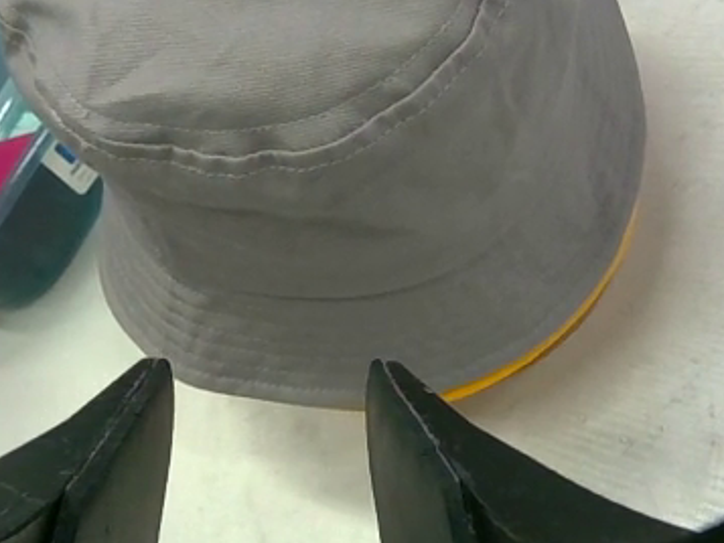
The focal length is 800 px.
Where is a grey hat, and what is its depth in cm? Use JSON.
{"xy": [311, 13], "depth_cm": 17.8}
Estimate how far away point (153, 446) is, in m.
0.129
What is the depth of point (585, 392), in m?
0.317
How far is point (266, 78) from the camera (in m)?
0.180
